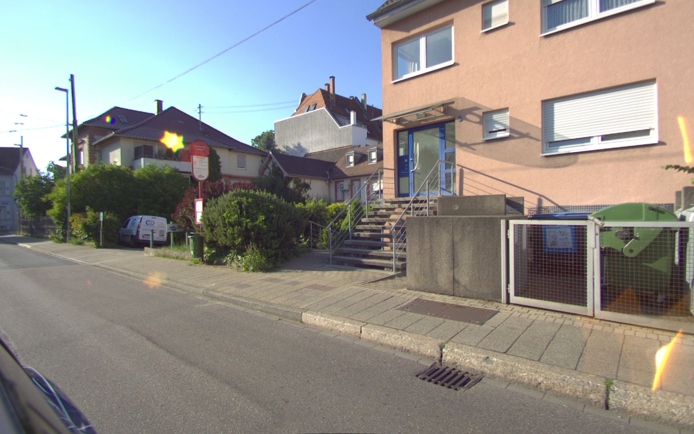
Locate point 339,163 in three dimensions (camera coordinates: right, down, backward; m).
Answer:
(-0.24, -5.57, -39.42)

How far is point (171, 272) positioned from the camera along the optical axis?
9.60m

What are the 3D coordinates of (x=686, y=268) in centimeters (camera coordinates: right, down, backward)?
(482, 71, -504)

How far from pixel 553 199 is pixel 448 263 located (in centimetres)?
433

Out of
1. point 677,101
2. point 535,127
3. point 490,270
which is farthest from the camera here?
point 535,127

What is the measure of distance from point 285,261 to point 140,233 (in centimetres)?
1344

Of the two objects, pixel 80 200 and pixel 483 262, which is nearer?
pixel 483 262

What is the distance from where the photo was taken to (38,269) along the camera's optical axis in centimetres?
1137

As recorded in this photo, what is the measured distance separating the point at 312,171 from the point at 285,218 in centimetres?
2716

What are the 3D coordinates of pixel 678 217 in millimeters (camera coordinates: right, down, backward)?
(4377, 17, -4680)

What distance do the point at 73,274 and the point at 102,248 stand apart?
927 cm

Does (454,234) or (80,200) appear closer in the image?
(454,234)

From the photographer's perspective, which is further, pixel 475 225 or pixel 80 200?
pixel 80 200

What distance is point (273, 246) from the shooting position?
934cm

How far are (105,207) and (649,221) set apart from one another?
83.7 feet

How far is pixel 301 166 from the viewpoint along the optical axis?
1426 inches

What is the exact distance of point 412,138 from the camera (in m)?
11.2

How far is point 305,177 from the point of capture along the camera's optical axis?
34.7 m

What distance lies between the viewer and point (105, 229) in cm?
1895

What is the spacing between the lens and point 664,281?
16.0 feet

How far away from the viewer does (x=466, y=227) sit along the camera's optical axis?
5630mm

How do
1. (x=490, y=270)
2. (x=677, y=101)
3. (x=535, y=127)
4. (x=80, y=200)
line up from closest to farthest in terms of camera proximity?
(x=490, y=270) < (x=677, y=101) < (x=535, y=127) < (x=80, y=200)

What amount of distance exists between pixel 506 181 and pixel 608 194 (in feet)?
7.00
